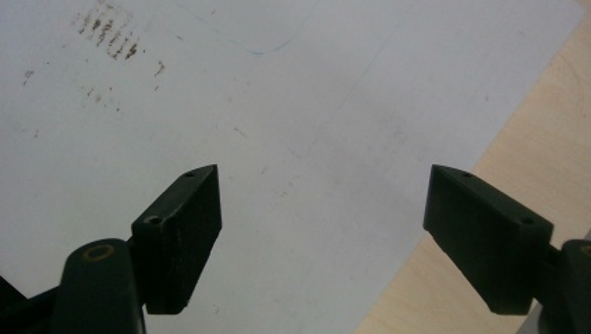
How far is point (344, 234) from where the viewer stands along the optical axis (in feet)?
0.855

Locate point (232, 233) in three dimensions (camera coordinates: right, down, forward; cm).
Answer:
(-5.5, 5.9, 26.7)

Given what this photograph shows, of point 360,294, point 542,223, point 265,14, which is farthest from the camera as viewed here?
point 265,14

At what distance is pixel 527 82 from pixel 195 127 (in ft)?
0.967

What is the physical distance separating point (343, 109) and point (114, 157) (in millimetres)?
213

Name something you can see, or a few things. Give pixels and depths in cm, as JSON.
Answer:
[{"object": "white sheet", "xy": [209, 105], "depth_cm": 27.5}]

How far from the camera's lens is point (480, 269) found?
0.078 meters

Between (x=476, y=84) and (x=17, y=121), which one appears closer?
(x=476, y=84)

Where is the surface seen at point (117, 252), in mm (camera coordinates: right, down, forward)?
(-38, 19, 65)

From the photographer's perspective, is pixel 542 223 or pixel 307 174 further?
pixel 307 174

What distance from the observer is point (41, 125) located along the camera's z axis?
0.934 feet

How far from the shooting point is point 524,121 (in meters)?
0.270

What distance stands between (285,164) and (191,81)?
0.381 ft

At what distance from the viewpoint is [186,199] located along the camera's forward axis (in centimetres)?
7.7

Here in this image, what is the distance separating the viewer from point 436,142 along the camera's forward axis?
10.29 inches

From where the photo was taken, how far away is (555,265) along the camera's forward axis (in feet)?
0.211

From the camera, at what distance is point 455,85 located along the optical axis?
0.264 metres

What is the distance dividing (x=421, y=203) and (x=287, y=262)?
0.125 m
